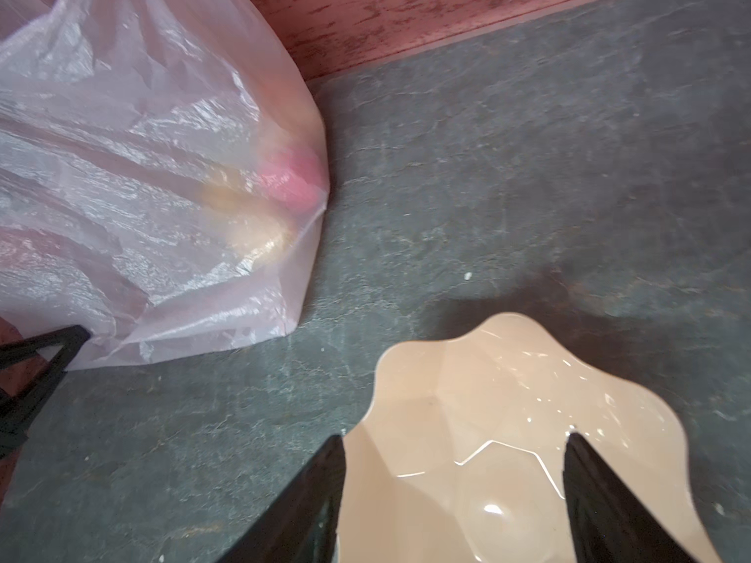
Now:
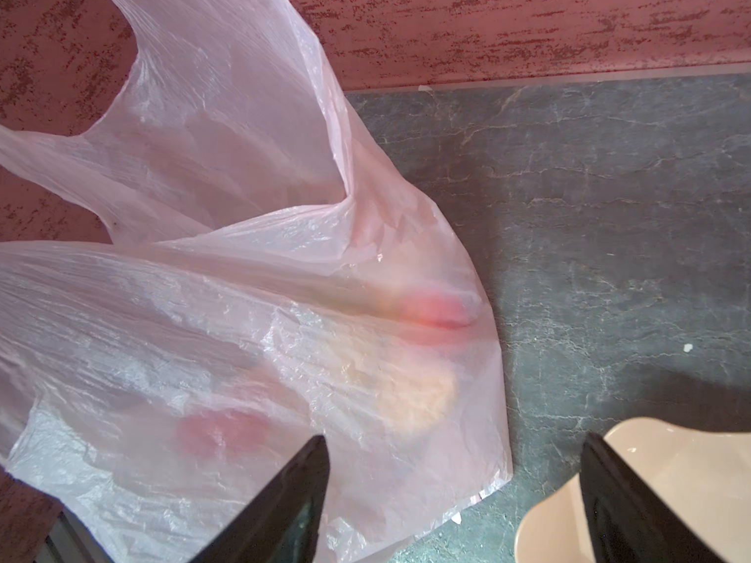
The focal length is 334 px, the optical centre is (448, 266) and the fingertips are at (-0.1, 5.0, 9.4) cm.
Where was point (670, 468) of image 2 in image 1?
[444, 378]
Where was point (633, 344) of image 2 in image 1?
[429, 286]
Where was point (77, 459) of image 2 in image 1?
out of view
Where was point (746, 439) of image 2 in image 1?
[478, 332]
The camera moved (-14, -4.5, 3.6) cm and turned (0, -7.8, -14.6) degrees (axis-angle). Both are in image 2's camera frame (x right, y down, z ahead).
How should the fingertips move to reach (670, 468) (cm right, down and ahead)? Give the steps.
Match in image 1: (444, 378)
Lens distortion: small
Without the rotation = (444, 378) rotated by (0, 7.8, 14.6) degrees = (461, 379)
Parallax in x = 461 - 670 = -209 px
Pixels from centre = 461 - 448 = 13 px
Depth = (focal length * move right - pixels from centre * move ahead) / parallax = (334 * (-14) - 13 * 3.6) / (-209) = (-4676 - 46.8) / (-209) = -4722.8 / (-209) = 22.6 cm
Right of the camera: about 15.1 cm
Down from the camera: about 12.8 cm
Offset = (right, down, depth) - fingertips = (15.1, 12.8, 22.6) - (-0.1, 5.0, 9.4) = (15.2, 7.8, 13.2) cm
Would the fingertips close on that exact spot? no
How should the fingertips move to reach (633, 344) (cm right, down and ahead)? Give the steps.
Match in image 1: (429, 286)
Lens distortion: small
Without the rotation = (429, 286) rotated by (0, 7.8, 14.6) degrees = (470, 286)
Parallax in x = 470 - 633 = -163 px
Pixels from centre = 470 - 448 = 22 px
Depth = (focal length * move right - pixels from centre * move ahead) / parallax = (334 * (-14) - 22 * 3.6) / (-163) = (-4676 - 79.2) / (-163) = -4755.2 / (-163) = 29.2 cm
Right of the camera: about 16.2 cm
Down from the camera: about 6.4 cm
Offset = (right, down, depth) - fingertips = (16.2, 6.4, 29.2) - (-0.1, 5.0, 9.4) = (16.3, 1.4, 19.8) cm
Would the fingertips close on that exact spot? no
